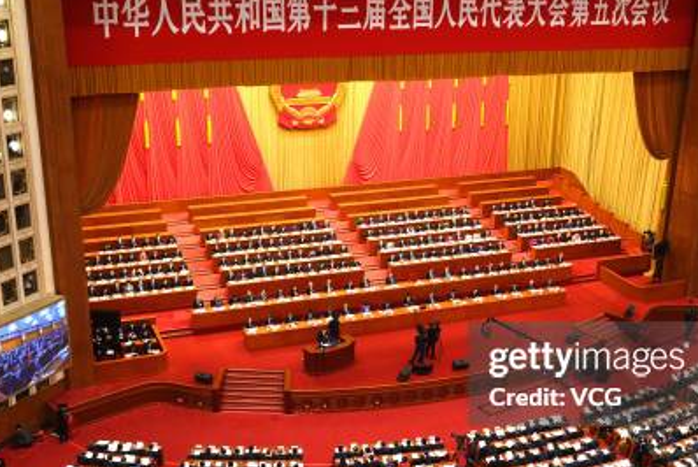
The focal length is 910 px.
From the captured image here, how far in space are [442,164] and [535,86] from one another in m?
3.33

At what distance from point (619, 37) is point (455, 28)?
3366mm

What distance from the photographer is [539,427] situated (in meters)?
14.4

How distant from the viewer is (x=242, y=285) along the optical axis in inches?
725

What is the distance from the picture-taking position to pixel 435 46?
52.7ft

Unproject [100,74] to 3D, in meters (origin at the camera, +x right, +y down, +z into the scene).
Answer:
(-3.89, -2.49, 14.45)

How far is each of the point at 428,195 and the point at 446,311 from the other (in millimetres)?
6356

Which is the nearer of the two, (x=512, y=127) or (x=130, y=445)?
(x=130, y=445)

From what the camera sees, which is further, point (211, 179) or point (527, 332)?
point (211, 179)

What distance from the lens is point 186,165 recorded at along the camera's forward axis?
2261 centimetres

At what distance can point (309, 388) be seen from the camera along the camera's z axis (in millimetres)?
15441

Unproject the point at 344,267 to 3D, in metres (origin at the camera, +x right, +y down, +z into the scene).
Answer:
(-0.09, 0.72, 19.17)

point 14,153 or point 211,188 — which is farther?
point 211,188

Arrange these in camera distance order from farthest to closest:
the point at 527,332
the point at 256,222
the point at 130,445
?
the point at 256,222
the point at 527,332
the point at 130,445

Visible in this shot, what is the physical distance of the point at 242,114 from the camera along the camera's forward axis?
2290 cm

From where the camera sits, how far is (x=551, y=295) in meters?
18.6

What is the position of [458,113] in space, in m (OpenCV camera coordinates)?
(2.95, -3.23, 24.51)

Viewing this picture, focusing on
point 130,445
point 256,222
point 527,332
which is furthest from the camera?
point 256,222

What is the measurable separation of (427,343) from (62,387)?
6.24m

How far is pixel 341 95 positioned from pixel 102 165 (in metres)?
9.75

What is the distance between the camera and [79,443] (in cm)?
1435

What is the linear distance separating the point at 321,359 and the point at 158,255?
5558 millimetres

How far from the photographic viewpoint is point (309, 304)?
1789 cm
